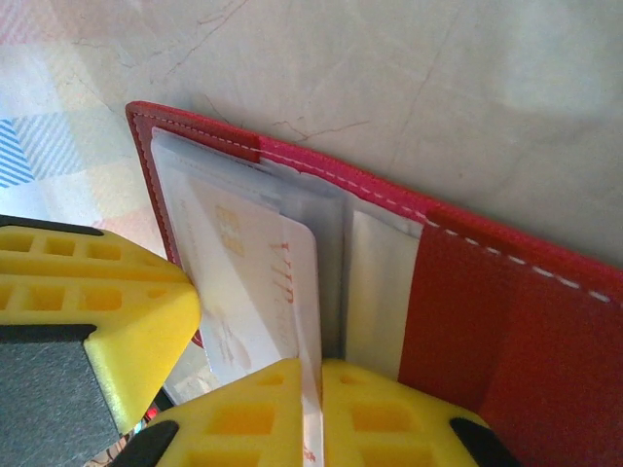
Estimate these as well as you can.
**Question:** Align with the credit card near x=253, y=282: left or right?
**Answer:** left

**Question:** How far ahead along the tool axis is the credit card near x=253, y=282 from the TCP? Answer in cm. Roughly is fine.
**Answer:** approximately 1 centimeter

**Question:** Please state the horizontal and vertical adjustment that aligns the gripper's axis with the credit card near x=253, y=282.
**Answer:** 1.5 cm to the left, 2.0 cm up

